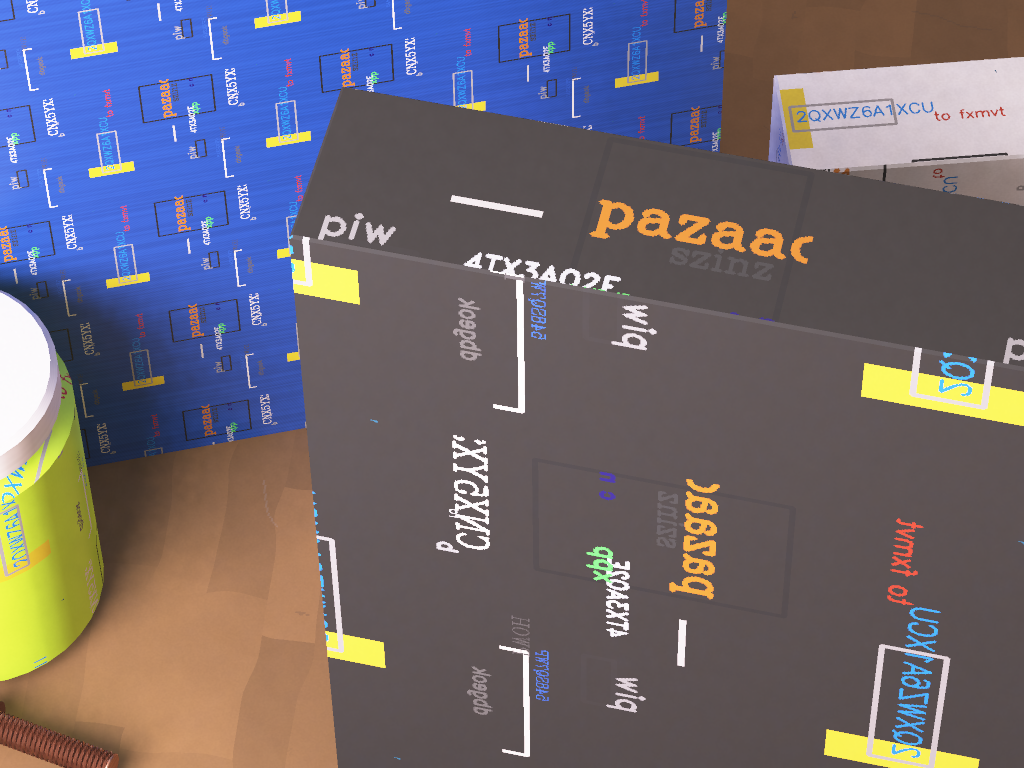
From this vantage point, how far off is point <290, 614>? 48.4 inches
Between point <192, 762> and point <240, 134>, what's the distance? 7.8 inches
camera to point <37, 334> distance pls 45.3 inches
If I drew a straight line from point <435, 720> to point <37, 334>, how long would it be? 6.5 inches
What's the distance between point <776, 765> and point <600, 606>? 3.3 inches
